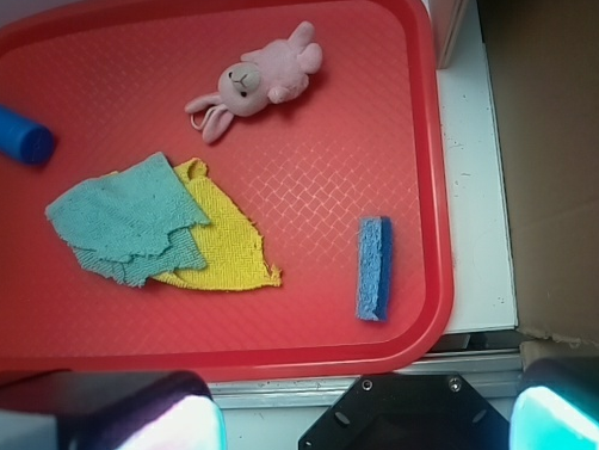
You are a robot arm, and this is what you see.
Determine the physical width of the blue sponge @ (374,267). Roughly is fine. approx. 23 mm
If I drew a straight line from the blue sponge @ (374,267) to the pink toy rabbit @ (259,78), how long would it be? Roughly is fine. approx. 158 mm
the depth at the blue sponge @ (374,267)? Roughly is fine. approx. 276 mm
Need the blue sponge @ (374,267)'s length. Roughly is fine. approx. 74 mm
